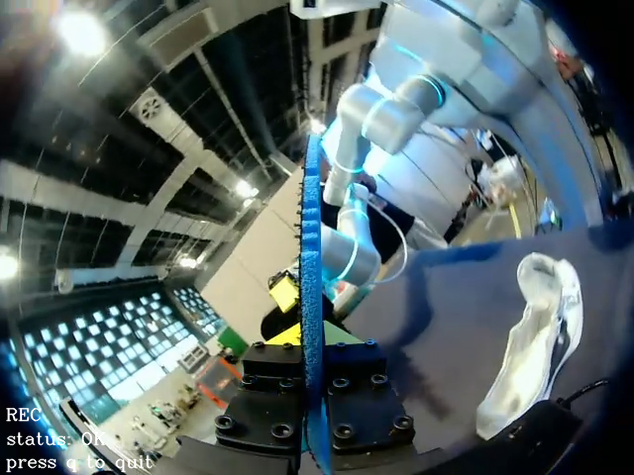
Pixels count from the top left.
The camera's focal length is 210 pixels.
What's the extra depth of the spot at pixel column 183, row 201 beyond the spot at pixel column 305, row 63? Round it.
4 ft
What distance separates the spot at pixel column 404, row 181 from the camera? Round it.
7 ft
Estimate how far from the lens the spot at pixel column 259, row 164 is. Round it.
22 ft
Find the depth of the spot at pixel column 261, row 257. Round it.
8 ft
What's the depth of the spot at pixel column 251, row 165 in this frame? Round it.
21 ft
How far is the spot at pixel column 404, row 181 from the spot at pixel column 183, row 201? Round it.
20 ft
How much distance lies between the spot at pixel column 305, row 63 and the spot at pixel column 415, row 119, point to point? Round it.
20 ft
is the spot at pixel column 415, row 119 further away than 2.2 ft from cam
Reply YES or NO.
NO
